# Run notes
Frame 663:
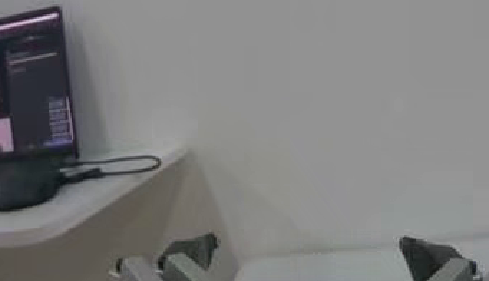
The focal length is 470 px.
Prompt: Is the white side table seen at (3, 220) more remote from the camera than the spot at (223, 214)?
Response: No.

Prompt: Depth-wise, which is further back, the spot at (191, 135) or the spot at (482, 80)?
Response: The spot at (191, 135).

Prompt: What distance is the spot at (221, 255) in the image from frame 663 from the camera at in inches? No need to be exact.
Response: 32 inches.

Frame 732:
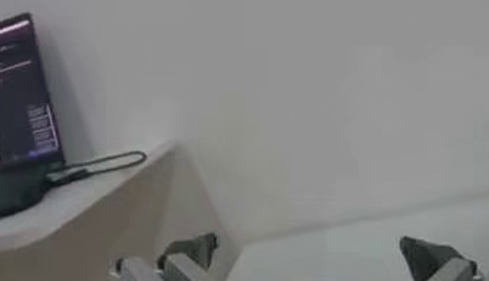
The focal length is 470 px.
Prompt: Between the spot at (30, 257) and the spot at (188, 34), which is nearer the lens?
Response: The spot at (188, 34).

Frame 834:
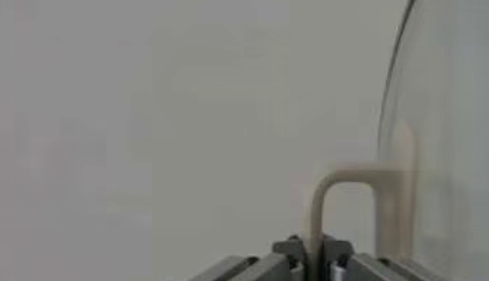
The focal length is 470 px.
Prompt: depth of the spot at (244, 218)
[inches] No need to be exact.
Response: 24 inches.

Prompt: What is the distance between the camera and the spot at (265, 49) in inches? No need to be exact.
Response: 22 inches.

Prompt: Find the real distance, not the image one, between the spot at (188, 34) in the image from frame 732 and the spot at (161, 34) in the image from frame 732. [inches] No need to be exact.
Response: 2 inches.

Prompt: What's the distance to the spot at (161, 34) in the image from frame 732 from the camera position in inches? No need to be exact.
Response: 30 inches.

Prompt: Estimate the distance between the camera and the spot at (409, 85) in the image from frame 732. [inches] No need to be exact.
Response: 27 inches.

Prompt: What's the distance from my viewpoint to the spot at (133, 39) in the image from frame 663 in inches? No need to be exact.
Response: 31 inches.

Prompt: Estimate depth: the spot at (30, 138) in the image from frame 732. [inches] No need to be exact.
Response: 32 inches.

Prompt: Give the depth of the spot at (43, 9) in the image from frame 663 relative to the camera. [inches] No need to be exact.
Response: 31 inches.

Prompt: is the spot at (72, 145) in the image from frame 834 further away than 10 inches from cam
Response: Yes.

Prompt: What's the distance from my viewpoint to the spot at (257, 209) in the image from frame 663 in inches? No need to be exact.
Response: 31 inches.

